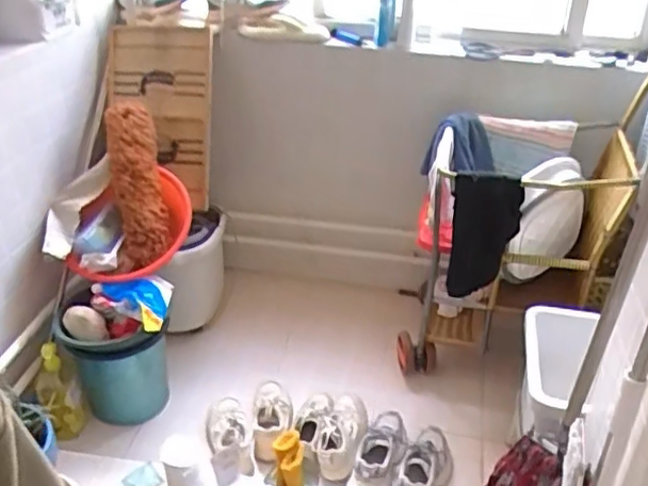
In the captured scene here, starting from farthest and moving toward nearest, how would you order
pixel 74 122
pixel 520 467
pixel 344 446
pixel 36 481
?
pixel 74 122 → pixel 344 446 → pixel 520 467 → pixel 36 481

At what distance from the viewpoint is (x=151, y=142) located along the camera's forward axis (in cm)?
149.6

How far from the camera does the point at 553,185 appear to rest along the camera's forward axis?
3.751ft

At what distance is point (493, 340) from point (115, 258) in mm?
855

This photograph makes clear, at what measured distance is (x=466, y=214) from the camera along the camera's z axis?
1.218 meters

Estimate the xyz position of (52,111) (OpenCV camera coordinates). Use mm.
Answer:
(-630, -306, 1612)

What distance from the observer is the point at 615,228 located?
4.027 feet

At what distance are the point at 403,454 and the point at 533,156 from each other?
0.699m

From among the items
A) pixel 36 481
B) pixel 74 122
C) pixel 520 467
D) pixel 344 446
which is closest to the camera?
pixel 36 481

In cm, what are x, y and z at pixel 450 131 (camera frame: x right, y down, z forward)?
(21.8, -19.2, 115.3)

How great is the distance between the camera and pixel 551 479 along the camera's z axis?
108.8cm

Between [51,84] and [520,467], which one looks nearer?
[520,467]

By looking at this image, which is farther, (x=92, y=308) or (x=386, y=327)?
(x=386, y=327)

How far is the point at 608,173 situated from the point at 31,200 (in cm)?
123.1

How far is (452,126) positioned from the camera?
3.823 ft

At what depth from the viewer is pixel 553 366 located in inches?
53.10

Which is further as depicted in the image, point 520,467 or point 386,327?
point 386,327

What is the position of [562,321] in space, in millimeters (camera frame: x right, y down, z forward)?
(468, 154, 1304)

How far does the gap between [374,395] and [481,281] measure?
1.568 ft

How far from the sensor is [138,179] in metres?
1.484

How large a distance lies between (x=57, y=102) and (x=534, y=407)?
1.252 meters

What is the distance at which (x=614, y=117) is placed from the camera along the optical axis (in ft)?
3.443

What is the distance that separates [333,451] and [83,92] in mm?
1006
